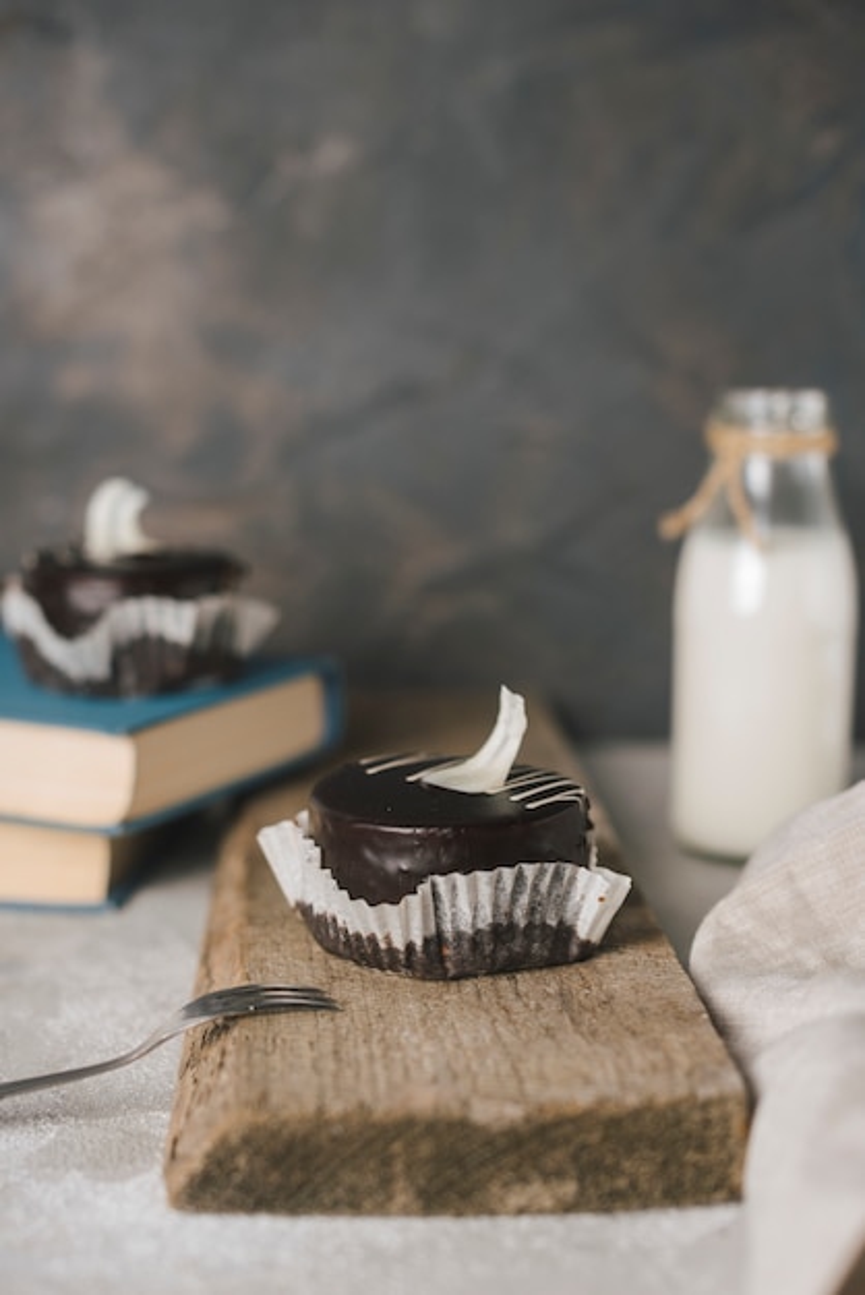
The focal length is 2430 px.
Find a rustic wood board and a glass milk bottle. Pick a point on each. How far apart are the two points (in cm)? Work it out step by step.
Rustic wood board: at (448, 1053), depth ≈ 52.7 cm
Glass milk bottle: at (762, 625), depth ≈ 70.8 cm
Difference across the image ≈ 13.3 cm
Depth difference = 70.8 - 52.7 = 18.1 cm
Distance = √(difference across the image² + depth difference²) = √(13.3² + 18.1²) = 22.5 cm
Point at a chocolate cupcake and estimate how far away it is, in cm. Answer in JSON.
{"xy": [450, 863], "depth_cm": 56.3}
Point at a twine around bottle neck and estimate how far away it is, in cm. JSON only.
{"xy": [731, 472], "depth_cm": 70.4}
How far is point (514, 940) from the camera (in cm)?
57.2
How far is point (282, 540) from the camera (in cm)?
90.2
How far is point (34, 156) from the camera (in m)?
0.870
